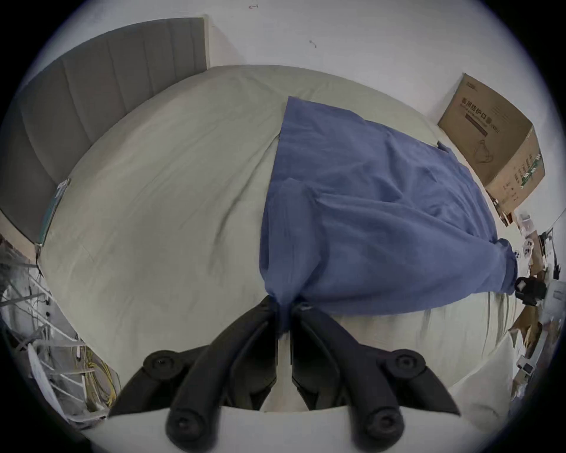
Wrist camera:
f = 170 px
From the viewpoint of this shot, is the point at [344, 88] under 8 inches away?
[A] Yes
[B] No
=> B
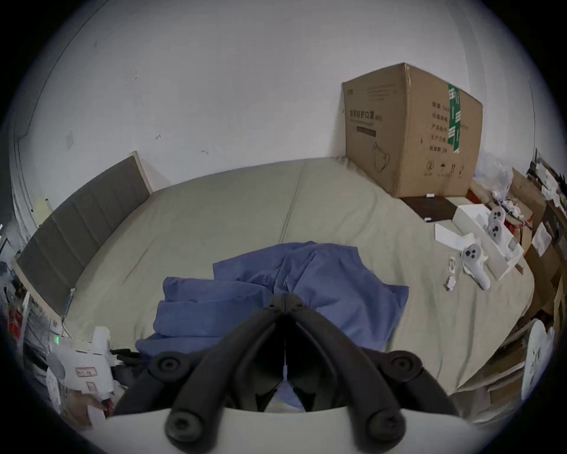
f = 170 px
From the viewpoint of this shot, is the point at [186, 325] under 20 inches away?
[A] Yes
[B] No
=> A
